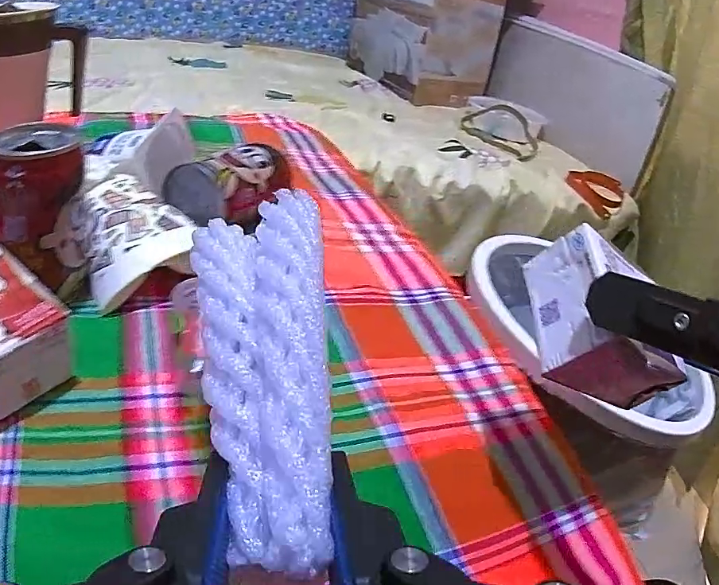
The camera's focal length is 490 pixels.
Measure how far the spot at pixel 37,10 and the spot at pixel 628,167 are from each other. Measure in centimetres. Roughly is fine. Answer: Approx. 128 centimetres.
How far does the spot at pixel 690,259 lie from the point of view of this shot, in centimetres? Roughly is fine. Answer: Approx. 93 centimetres.
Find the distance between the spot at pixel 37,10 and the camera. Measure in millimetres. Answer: Approx. 308 millimetres.
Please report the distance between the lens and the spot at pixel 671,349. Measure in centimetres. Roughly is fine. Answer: Approx. 12 centimetres.
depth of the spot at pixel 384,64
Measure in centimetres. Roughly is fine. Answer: Approx. 142 centimetres.
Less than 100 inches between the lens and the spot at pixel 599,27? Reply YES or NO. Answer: YES.
